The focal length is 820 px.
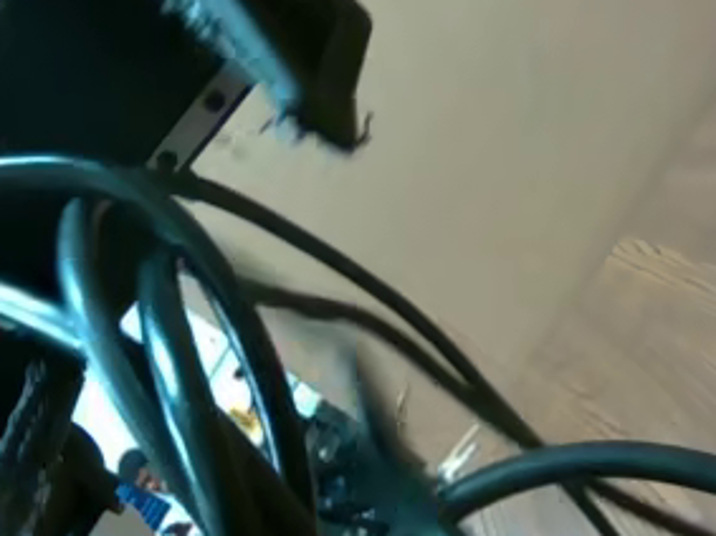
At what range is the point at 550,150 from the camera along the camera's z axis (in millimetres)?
1026

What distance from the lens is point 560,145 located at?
102.5 cm

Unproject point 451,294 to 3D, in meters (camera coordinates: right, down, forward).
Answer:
(0.120, 0.035, 1.053)

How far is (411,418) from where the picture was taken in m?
1.071

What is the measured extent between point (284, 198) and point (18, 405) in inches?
34.06

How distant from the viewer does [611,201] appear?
102.8 cm

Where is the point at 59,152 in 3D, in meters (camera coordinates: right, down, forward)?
(-0.072, -0.028, 0.200)

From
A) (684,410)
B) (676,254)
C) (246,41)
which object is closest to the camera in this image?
(246,41)

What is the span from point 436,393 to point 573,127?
0.375m

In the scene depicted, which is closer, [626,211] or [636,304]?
[636,304]

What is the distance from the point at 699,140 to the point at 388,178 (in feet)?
1.199

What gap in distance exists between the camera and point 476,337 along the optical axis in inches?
41.61

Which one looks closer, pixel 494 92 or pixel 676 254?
pixel 676 254

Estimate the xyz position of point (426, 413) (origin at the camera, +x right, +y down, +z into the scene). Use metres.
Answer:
(0.089, 0.191, 1.069)

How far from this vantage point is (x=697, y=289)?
76.0 cm

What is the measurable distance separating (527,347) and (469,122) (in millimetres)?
294

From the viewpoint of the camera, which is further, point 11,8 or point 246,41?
point 11,8

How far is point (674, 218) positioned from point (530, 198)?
19.2cm

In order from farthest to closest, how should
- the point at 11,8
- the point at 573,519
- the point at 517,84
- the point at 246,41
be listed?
1. the point at 517,84
2. the point at 573,519
3. the point at 11,8
4. the point at 246,41

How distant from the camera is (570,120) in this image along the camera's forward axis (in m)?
1.021

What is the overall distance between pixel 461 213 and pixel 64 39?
0.879 meters

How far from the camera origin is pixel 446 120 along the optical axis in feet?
3.373

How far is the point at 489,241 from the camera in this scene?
1043 mm
